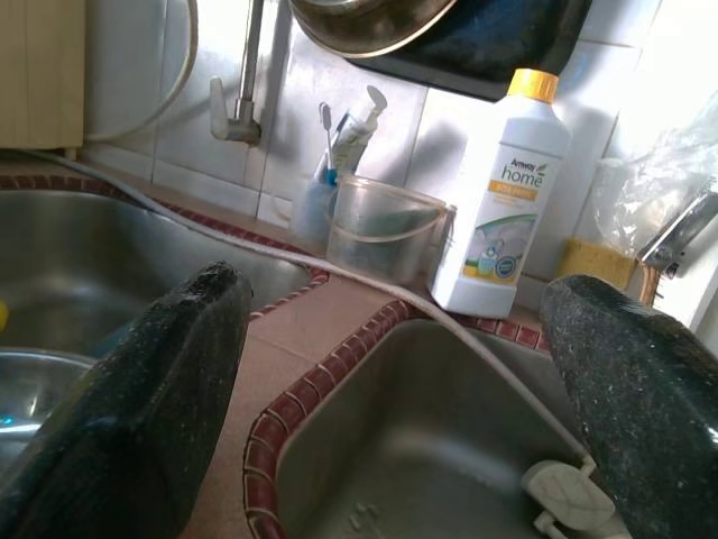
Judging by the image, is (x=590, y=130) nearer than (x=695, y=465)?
No

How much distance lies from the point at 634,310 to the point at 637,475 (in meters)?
0.03

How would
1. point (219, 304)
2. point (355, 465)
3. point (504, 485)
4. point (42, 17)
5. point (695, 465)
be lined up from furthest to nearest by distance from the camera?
point (42, 17) > point (504, 485) > point (355, 465) > point (219, 304) > point (695, 465)

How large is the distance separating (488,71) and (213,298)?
438 mm

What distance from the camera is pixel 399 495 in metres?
0.41

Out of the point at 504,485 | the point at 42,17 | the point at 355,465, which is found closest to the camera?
the point at 355,465

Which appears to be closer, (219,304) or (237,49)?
(219,304)

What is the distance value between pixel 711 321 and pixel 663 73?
0.769ft

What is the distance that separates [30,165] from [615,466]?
73.5 cm

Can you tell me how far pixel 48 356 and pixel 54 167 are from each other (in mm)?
541

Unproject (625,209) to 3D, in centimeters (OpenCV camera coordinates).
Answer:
(22.5, -4.8, 38.3)

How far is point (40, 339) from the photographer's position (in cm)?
52.3

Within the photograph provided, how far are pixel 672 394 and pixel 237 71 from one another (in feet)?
2.05

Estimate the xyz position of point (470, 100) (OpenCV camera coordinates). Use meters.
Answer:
(0.120, -0.181, 0.493)

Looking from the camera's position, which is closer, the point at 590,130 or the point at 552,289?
the point at 552,289

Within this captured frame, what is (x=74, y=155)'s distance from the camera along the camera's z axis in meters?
0.68

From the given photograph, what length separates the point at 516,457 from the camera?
17.48 inches

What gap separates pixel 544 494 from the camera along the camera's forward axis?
0.41 metres

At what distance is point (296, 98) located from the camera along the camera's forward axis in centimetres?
56.3

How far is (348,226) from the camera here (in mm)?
438

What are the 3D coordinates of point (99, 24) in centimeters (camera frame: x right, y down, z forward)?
(-38.2, -35.1, 65.0)

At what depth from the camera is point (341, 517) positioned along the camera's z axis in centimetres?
36.5

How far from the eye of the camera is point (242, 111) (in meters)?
0.56
